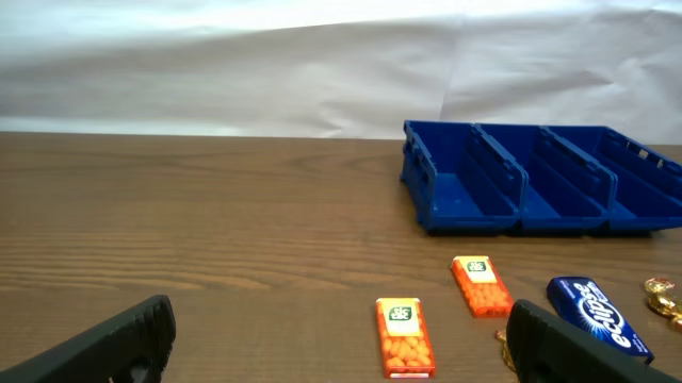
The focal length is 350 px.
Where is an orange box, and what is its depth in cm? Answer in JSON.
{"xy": [403, 334], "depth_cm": 27.8}
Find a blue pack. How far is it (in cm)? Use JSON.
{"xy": [583, 306], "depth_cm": 28.5}
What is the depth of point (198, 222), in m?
0.40
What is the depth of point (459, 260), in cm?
34.6
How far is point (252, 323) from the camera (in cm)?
29.0
